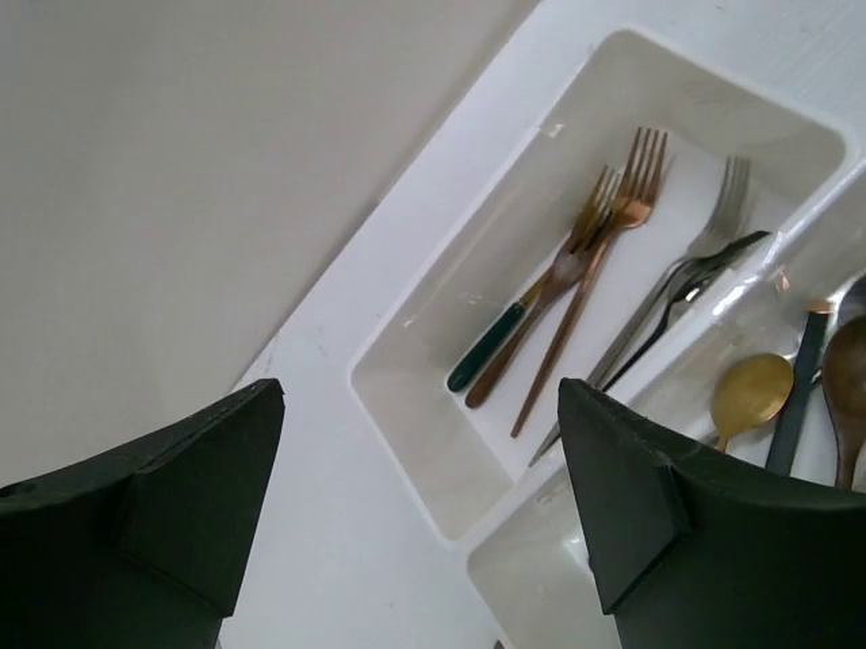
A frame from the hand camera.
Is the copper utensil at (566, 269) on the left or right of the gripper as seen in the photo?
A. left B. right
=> B
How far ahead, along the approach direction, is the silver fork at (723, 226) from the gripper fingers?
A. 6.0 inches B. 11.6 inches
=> A
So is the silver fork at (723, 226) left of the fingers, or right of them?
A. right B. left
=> A
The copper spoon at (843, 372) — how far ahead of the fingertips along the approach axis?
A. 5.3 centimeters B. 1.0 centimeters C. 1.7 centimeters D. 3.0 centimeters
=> A
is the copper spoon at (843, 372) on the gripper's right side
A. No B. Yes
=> B
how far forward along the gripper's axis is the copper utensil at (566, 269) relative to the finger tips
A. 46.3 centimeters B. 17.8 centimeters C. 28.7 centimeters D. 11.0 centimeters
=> B
